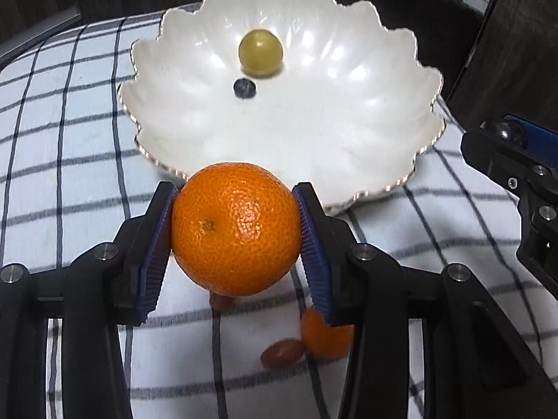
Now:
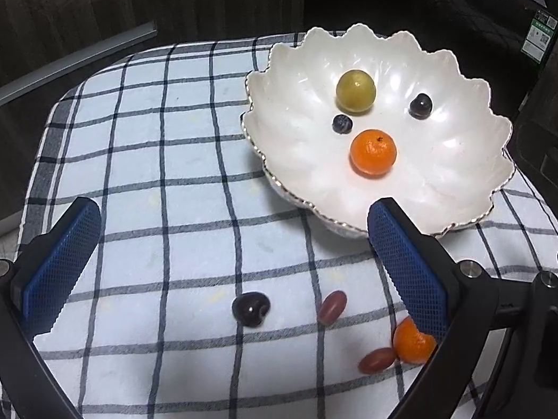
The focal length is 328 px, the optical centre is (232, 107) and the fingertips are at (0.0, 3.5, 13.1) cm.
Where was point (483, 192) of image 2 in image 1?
[406, 153]
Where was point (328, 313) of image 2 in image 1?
[221, 299]
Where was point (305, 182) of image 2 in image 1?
[196, 152]
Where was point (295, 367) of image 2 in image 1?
[189, 357]
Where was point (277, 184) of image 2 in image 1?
[148, 157]
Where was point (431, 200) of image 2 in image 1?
[345, 166]
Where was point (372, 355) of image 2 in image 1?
[276, 347]
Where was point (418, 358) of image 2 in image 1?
[332, 351]
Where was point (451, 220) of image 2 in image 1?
[360, 188]
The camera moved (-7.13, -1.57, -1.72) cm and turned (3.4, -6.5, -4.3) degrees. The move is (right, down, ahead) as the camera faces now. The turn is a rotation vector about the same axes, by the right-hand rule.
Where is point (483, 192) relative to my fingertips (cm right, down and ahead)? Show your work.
In image 1: (406, 153)
Lens distortion: too large to triangulate
Depth by eye ≈ 22.7 cm
Right of the camera ≈ 23.0 cm
Down from the camera ≈ 7.7 cm
Offset = (right, down, depth) − fingertips = (23.0, 7.7, 22.7) − (0.0, 3.5, 13.1) = (23.0, 4.2, 9.6) cm
Between the fingers? no
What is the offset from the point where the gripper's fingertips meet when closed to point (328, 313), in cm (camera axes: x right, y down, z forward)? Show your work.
In image 1: (221, 299)
Lens distortion: too large to triangulate
Depth by eye ≈ 20.6 cm
Right of the camera ≈ 7.3 cm
Down from the camera ≈ 15.7 cm
Offset = (right, down, depth) − fingertips = (7.3, 15.7, 20.6) − (0.0, 3.5, 13.1) = (7.3, 12.2, 7.5) cm
Between the fingers? no
